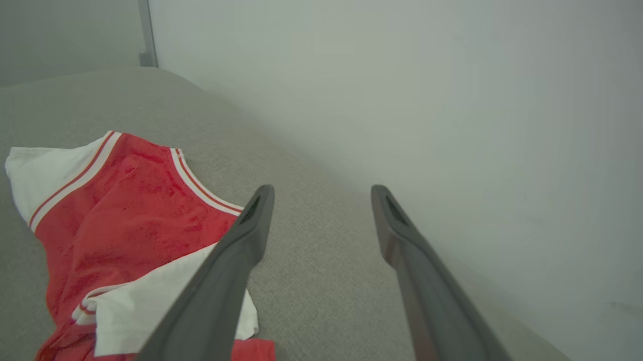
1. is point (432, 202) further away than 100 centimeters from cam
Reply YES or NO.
NO
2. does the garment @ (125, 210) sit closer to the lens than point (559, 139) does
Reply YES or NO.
YES
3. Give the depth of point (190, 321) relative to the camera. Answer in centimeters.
5.5 centimeters
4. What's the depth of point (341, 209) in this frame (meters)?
0.404 meters
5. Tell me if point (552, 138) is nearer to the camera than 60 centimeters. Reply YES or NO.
YES
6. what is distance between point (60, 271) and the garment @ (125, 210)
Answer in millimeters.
81 millimeters
